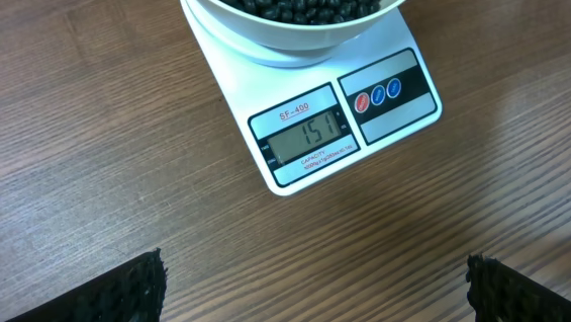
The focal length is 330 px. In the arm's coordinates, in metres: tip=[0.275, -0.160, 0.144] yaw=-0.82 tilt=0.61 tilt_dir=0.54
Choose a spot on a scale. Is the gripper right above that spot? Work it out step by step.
Scale: at (326, 103)
Spot straight below the gripper: (293, 229)
Gap right in the picture ≈ 0.022 m
Gap up in the picture ≈ 0.093 m
Picture right, in the arm's axes = (cos(yaw), sin(yaw)) = (cos(-0.82), sin(-0.82)) = (0.682, -0.731)
Picture up, in the arm's axes = (-sin(yaw), cos(yaw)) = (0.731, 0.682)
Move = gap right × picture right + gap up × picture up = 0.022 × (0.682, -0.731) + 0.093 × (0.731, 0.682) = (0.083, 0.047) m
Goal = tip + move = (0.275, -0.160) + (0.083, 0.047) = (0.358, -0.113) m
Length of the move = √(0.083² + 0.047²) = 0.095 m
Lined up (within 0.02 m)? 0.095 ≥ 0.02, so no
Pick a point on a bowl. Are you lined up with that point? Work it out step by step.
Bowl: at (277, 34)
Spot straight below the gripper: (293, 229)
Gap right in the picture ≈ -0.015 m
Gap up in the picture ≈ 0.106 m
Picture right, in the arm's axes = (cos(yaw), sin(yaw)) = (cos(-0.82), sin(-0.82)) = (0.682, -0.731)
Picture up, in the arm's axes = (-sin(yaw), cos(yaw)) = (0.731, 0.682)
Move = gap right × picture right + gap up × picture up = -0.015 × (0.682, -0.731) + 0.106 × (0.731, 0.682) = (0.067, 0.083) m
Goal = tip + move = (0.275, -0.160) + (0.067, 0.083) = (0.342, -0.077) m
Length of the move = √(0.067² + 0.083²) = 0.107 m
Lined up (within 0.02 m)? 0.107 ≥ 0.02, so no
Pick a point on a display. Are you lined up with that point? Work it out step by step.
Display: at (313, 132)
Spot straight below the gripper: (293, 229)
Gap right in the picture ≈ 0.013 m
Gap up in the picture ≈ 0.071 m
Picture right, in the arm's axes = (cos(yaw), sin(yaw)) = (cos(-0.82), sin(-0.82)) = (0.682, -0.731)
Picture up, in the arm's axes = (-sin(yaw), cos(yaw)) = (0.731, 0.682)
Move = gap right × picture right + gap up × picture up = 0.013 × (0.682, -0.731) + 0.071 × (0.731, 0.682) = (0.061, 0.039) m
Goal = tip + move = (0.275, -0.160) + (0.061, 0.039) = (0.336, -0.121) m
Length of the move = √(0.061² + 0.039²) = 0.072 m
Lined up (within 0.02 m)? 0.072 ≥ 0.02, so no
